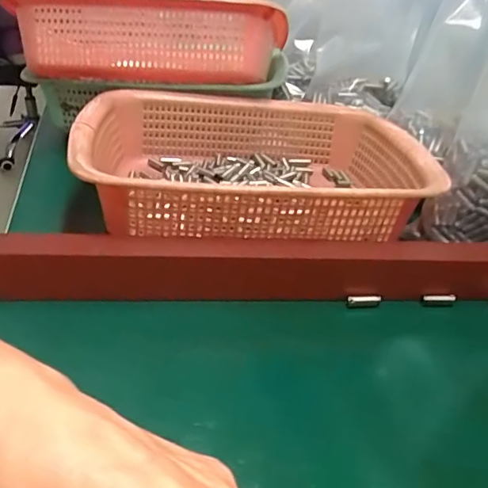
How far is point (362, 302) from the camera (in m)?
0.35
